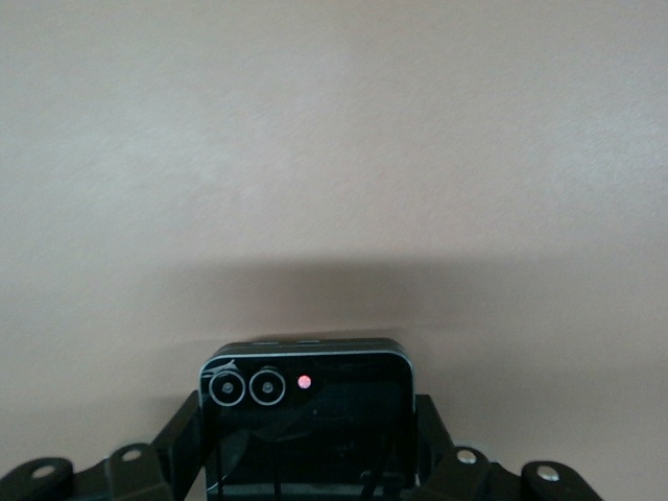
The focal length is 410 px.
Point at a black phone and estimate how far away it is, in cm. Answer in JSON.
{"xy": [305, 414], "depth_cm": 12.9}
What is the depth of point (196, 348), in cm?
16.4
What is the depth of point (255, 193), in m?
0.162
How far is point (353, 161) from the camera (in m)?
0.164
